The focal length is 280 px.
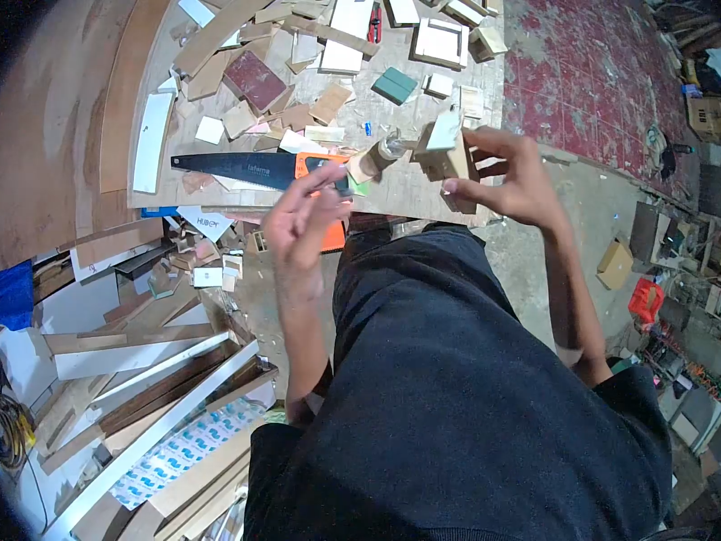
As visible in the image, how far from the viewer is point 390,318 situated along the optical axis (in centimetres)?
33.8

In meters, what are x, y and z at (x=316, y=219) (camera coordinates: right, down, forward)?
(-0.036, -0.042, 0.223)

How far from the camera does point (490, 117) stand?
0.61 m

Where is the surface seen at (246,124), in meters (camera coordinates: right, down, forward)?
(-0.295, -0.369, 0.592)

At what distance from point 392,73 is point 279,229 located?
0.58 m

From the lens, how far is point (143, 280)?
1.25m

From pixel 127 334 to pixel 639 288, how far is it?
3.70 m

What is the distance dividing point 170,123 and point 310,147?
0.47 m

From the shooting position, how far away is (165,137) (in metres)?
0.59

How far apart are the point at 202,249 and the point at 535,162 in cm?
163.8

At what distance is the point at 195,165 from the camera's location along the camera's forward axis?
2.094ft

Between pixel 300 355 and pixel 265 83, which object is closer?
pixel 300 355

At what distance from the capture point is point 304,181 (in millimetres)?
262

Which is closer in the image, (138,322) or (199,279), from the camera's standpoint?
(138,322)

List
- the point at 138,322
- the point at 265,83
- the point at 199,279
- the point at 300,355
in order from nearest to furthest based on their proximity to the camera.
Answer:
the point at 300,355 < the point at 265,83 < the point at 138,322 < the point at 199,279

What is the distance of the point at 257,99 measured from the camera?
1.818 ft

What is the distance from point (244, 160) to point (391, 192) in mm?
395

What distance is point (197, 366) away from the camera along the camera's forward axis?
54.40 inches

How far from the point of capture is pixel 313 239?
0.749 feet

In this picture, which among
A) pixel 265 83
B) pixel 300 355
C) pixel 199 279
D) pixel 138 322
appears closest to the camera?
pixel 300 355

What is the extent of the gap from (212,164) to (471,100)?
28.07 inches

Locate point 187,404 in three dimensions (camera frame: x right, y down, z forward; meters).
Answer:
(-0.948, 0.699, 1.148)

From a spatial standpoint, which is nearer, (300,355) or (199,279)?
(300,355)
